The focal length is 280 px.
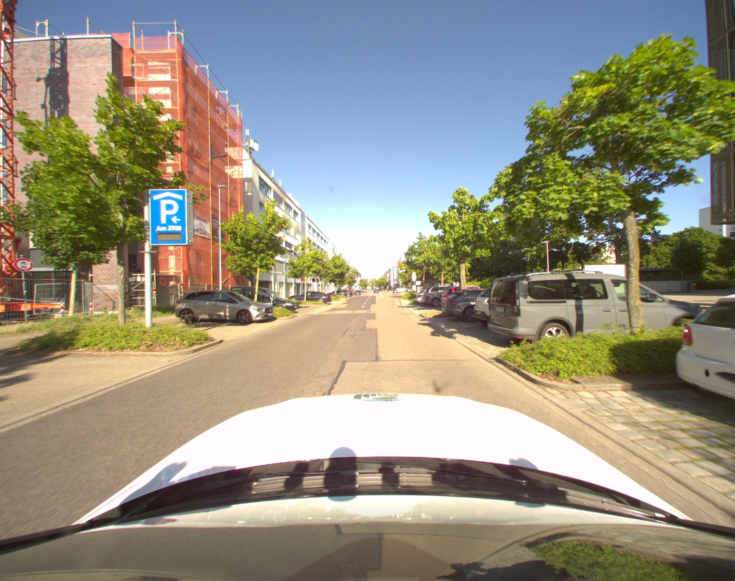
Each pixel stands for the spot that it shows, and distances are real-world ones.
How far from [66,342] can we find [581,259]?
37239 millimetres

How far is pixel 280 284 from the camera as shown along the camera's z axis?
46.5m

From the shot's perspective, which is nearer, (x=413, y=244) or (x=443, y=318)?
(x=443, y=318)

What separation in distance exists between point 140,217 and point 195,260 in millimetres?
15541

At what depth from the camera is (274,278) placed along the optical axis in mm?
42639

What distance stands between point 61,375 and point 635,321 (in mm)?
10843

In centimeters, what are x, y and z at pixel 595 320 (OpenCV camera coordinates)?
(513, 71, 633)

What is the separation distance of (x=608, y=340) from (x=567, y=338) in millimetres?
630

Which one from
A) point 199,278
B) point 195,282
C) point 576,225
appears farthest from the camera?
point 199,278

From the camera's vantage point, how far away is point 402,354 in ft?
21.2

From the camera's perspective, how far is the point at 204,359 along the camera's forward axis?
6.35 m

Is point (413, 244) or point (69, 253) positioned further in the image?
point (413, 244)

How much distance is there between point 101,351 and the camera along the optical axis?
6.72 meters

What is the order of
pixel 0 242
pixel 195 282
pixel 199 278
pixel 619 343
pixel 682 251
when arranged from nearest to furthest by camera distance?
pixel 619 343 → pixel 0 242 → pixel 195 282 → pixel 199 278 → pixel 682 251

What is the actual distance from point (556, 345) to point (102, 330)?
10.6 m

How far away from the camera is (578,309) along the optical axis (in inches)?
249

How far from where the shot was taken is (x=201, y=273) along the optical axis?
2391 centimetres

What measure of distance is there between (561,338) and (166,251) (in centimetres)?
2497

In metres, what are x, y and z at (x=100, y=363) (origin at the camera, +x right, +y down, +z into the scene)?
(-5.92, 1.60, 5.98)

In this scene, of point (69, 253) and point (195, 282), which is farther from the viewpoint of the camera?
point (195, 282)

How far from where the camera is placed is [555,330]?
6331mm

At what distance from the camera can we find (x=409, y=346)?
24.1 ft

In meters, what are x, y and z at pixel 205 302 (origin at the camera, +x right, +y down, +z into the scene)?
(-7.81, 0.63, 12.85)
